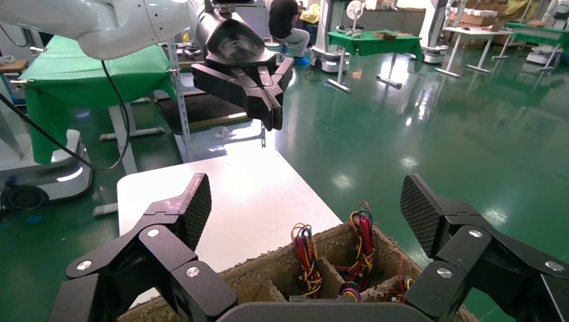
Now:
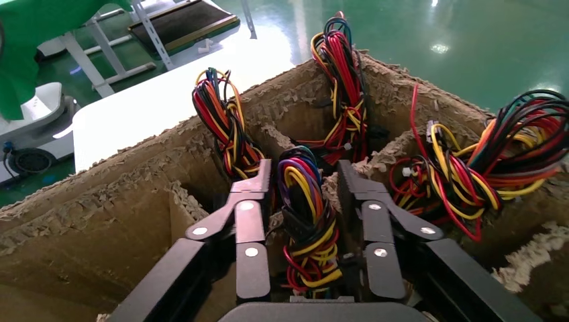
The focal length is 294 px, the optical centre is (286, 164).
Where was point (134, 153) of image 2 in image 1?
[256, 262]
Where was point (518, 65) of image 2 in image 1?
[467, 200]
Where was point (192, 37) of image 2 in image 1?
[212, 123]
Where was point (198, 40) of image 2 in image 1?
[215, 125]
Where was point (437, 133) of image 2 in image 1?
[409, 283]
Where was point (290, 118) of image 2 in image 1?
[330, 251]
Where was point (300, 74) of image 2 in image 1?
[341, 230]
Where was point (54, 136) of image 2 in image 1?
[58, 179]
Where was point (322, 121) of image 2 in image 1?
[345, 254]
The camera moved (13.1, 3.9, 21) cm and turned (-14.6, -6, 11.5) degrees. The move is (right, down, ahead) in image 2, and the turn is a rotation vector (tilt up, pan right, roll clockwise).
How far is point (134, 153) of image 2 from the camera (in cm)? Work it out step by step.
Match in image 1: (256, 262)
Lens distortion: small
Without the rotation = (256, 262) rotated by (14.6, 6, -11.5) degrees = (299, 185)
Disparity in x = 299 − 134 = 165 px
Pixels from centre = 299 − 286 = 13 px
Depth = (focal length × move right − pixels from centre × move ahead) ÷ disparity = (294 × 13.1 − 13 × 21) ÷ 165 = (3851.4 − 273) ÷ 165 = 3578.4 ÷ 165 = 21.7 cm
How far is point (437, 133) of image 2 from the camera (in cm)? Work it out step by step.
Match in image 1: (409, 283)
Lens distortion: small
Without the rotation = (409, 283) rotated by (14.6, 6, -11.5) degrees = (453, 178)
Disparity in y = 178 − 133 = 45 px
Pixels from centre = 178 − 164 = 14 px
Depth = (focal length × move down − pixels from centre × move ahead) ÷ disparity = (294 × 3.9 − 14 × 21) ÷ 45 = (1146.6 − 294) ÷ 45 = 852.6 ÷ 45 = 18.9 cm
